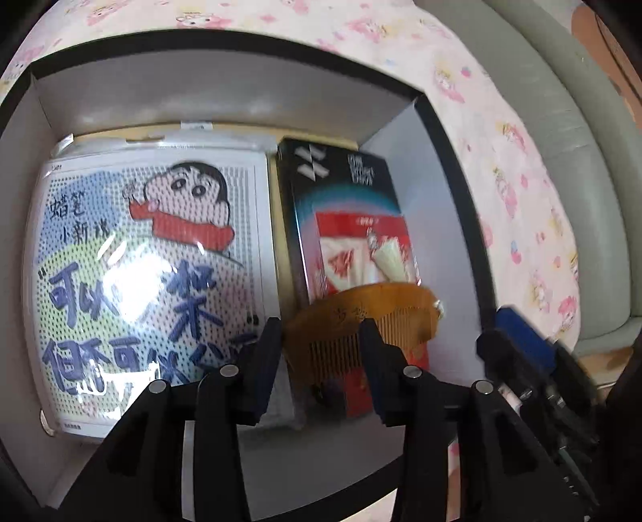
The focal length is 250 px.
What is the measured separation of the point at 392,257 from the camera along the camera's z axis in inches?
6.45

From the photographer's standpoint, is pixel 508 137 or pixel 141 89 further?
pixel 508 137

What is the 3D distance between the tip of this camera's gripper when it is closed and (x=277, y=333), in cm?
3.3

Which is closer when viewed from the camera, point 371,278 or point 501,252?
point 371,278

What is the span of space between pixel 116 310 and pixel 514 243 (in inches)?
15.31

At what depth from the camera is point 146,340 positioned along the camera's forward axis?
0.300 ft

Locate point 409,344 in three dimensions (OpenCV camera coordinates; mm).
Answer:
(58, 52, 145)

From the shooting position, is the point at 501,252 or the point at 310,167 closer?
the point at 310,167

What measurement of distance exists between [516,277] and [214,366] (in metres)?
0.32

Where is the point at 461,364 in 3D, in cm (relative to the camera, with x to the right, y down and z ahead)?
(10.3, 7.3, 14.6)

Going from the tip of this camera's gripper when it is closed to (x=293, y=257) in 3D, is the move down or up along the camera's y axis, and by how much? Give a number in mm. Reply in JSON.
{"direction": "up", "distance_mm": 38}

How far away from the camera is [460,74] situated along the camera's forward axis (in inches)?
12.13

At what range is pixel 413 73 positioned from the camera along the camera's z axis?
0.868ft

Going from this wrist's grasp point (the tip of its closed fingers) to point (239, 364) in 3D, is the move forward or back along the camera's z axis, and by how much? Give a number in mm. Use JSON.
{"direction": "back", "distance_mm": 49}

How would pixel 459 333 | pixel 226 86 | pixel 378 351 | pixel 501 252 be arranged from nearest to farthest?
1. pixel 378 351
2. pixel 226 86
3. pixel 459 333
4. pixel 501 252

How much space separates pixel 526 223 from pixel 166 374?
1.442 feet

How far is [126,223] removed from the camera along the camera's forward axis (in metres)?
0.09

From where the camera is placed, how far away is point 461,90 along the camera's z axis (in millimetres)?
303

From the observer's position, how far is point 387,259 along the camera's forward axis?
0.16m

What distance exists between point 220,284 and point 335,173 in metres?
0.10

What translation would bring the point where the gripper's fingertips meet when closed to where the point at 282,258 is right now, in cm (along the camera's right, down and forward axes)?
(-2.0, -3.7, 0.4)

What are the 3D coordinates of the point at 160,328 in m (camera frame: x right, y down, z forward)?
(-0.075, 0.031, 0.096)

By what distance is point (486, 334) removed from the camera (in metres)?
0.12

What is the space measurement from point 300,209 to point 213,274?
0.06 meters

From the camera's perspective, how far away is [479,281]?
5.13 inches

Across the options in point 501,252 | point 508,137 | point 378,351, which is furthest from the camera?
point 508,137

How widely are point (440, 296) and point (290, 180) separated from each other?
0.13m
